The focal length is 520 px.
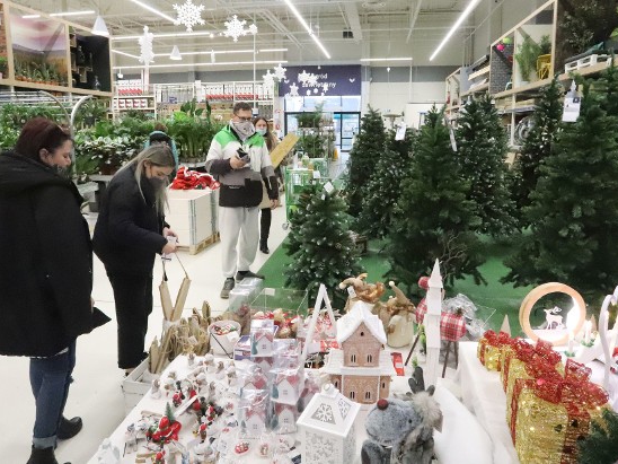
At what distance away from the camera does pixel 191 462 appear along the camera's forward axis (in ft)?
5.35

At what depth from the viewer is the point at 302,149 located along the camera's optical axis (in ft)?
34.9

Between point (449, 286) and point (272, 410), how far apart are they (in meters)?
2.86

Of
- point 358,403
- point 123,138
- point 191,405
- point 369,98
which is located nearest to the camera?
point 358,403

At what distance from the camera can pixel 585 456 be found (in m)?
1.15

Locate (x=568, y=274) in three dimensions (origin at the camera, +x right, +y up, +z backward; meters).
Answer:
(1.73, -0.28, -3.46)

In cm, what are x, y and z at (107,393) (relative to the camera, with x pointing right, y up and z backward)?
(-111, -89, -286)

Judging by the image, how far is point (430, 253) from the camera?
403 cm

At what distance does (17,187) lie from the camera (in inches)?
74.0

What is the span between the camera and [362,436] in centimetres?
167

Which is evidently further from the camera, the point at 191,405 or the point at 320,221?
the point at 320,221

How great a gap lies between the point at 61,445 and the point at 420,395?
6.06ft

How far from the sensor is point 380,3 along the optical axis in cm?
1603

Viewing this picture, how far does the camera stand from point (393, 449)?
1.35 m

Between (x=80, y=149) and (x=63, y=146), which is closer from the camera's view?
(x=63, y=146)

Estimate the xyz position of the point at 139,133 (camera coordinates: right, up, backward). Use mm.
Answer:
(-2444, 1413, -7445)

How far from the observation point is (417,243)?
407cm

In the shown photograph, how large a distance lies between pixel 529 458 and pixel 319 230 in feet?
8.70

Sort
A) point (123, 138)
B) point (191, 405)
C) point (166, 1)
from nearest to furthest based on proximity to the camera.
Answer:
point (191, 405) → point (123, 138) → point (166, 1)

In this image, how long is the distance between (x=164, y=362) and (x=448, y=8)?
18747 mm

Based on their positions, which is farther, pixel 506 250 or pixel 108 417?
pixel 506 250

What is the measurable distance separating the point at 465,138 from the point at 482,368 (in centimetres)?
439

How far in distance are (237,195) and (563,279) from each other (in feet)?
8.23
